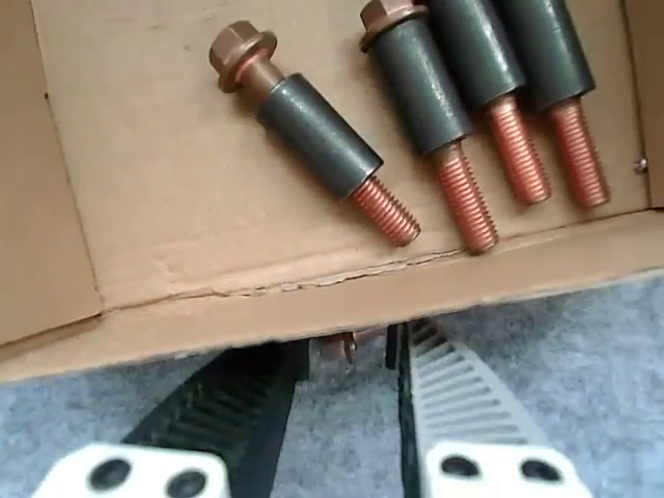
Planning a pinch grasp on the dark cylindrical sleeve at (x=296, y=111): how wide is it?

1.4 centimetres

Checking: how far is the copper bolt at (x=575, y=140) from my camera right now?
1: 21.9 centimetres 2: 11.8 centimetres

2

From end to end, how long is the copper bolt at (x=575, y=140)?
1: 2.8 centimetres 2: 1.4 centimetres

1

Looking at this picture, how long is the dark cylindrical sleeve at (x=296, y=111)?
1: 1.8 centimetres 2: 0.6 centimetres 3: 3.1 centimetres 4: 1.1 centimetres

3

